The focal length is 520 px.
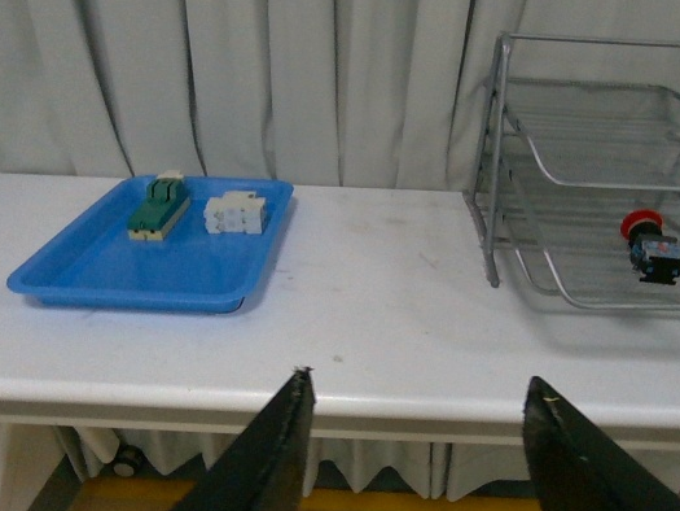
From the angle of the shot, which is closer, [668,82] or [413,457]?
[668,82]

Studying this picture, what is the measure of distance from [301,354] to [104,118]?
1.715 feet

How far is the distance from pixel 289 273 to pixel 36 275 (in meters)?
0.277

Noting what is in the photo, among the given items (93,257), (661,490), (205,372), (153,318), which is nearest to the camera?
(661,490)

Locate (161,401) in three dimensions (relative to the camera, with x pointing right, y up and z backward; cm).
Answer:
(-15.4, -12.6, -45.1)

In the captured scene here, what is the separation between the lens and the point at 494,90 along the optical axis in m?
0.642

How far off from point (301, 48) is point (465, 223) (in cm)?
33.2

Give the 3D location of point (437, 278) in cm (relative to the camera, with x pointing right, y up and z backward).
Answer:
(11.5, -2.7, -60.8)

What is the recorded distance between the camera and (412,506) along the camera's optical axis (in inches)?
44.97

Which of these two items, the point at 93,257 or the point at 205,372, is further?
the point at 93,257

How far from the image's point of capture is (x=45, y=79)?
776 mm

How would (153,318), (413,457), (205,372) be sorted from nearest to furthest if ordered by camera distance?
(205,372)
(153,318)
(413,457)

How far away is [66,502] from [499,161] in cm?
115.7

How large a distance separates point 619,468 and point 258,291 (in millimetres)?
533

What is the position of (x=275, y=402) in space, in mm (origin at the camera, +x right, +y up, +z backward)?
(-11, -25, -89)

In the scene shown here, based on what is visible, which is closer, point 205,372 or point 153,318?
point 205,372

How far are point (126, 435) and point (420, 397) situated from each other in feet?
3.285

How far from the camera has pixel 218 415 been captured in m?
0.458

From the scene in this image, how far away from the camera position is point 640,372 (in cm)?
47.2

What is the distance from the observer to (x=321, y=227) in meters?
0.718

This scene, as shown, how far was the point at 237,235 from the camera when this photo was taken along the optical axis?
70.0 cm

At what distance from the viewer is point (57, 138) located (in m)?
0.831

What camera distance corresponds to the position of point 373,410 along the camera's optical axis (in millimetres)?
440
